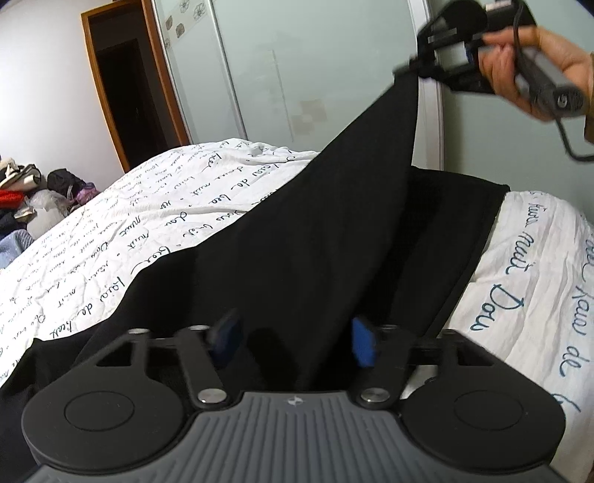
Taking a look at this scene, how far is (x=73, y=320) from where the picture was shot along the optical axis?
0.707 ft

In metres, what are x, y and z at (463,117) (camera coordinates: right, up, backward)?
(0.325, 0.252, -0.425)

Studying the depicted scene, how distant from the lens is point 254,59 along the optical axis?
72.7 cm

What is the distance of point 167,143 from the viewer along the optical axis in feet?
12.037

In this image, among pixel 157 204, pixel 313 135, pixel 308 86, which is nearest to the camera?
pixel 157 204

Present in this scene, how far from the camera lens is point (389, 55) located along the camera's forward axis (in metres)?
0.439

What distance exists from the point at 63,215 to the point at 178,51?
1538 mm

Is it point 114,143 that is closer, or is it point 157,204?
point 157,204

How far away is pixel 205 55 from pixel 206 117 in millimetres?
354

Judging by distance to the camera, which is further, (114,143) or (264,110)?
(114,143)

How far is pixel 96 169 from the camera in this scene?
6.811 feet

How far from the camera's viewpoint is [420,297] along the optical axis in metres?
0.147

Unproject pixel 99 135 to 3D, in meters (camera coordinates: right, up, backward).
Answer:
(-1.865, 1.070, -1.992)

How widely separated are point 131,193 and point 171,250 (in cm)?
33.0

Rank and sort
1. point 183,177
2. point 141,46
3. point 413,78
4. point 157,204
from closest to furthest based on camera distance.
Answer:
1. point 413,78
2. point 157,204
3. point 183,177
4. point 141,46

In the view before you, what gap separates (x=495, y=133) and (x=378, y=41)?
29.4 cm

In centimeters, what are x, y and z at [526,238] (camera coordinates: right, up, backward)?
(17.5, 0.7, -15.7)

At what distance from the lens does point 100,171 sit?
6.949 feet

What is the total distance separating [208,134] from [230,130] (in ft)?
0.998

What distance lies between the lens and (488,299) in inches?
5.23

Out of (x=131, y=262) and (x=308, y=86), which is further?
(x=308, y=86)

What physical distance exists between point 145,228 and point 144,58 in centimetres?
412.2

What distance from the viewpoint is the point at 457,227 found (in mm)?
184
